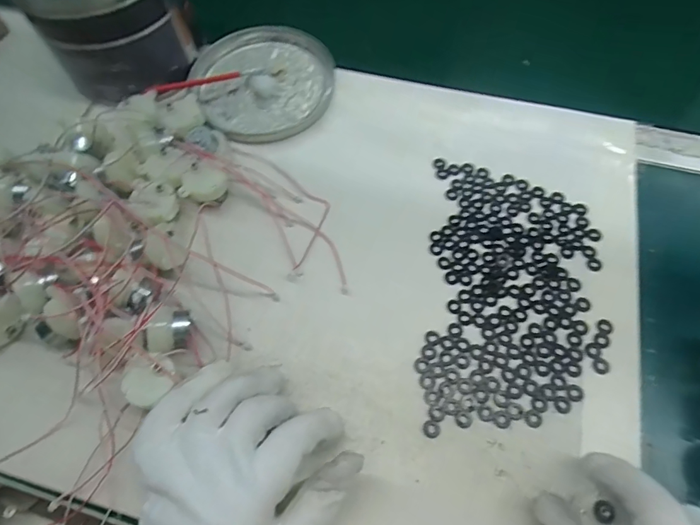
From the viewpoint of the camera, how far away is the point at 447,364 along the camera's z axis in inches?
11.31

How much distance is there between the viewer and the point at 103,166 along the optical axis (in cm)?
33.3

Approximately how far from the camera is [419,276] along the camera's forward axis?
315 mm

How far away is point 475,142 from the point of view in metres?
0.365

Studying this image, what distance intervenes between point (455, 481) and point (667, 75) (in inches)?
37.41

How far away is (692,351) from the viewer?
28.9cm

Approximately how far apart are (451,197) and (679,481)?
9.38 inches

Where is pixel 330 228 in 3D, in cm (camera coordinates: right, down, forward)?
(-1.5, -2.6, 33.3)

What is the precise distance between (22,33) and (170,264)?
1.233 ft

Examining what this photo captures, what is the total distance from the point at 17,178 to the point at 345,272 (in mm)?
253

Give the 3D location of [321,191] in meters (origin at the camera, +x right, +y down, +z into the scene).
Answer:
(-0.023, -0.057, 0.348)

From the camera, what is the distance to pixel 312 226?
1.093ft

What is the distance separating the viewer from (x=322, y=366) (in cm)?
28.9

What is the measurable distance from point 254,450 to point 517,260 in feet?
0.722

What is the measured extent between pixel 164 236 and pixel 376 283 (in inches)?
6.05

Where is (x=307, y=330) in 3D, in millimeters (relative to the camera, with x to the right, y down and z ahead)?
(-30, 48, 300)

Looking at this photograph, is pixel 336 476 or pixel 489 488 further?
pixel 489 488

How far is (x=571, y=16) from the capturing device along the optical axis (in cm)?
86.9

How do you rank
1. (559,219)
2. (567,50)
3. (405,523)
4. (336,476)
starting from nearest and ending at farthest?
(336,476), (405,523), (559,219), (567,50)

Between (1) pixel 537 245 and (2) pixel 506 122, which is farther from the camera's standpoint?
(2) pixel 506 122

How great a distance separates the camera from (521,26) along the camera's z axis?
35.46 inches

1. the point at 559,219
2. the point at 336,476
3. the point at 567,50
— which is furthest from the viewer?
the point at 567,50

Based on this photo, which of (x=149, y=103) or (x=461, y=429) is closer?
(x=461, y=429)
